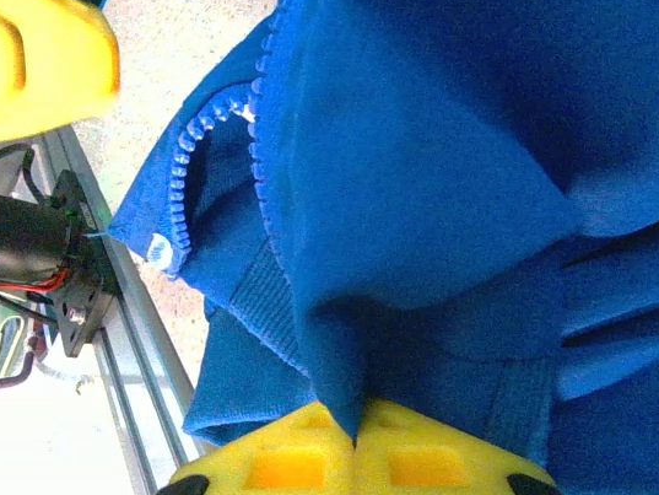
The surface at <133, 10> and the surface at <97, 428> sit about thirty-seven centimetres from each other.
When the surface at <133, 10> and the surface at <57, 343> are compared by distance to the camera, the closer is the surface at <57, 343>.
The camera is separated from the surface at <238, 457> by seven centimetres.
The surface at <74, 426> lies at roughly thirty-three centimetres from the camera.
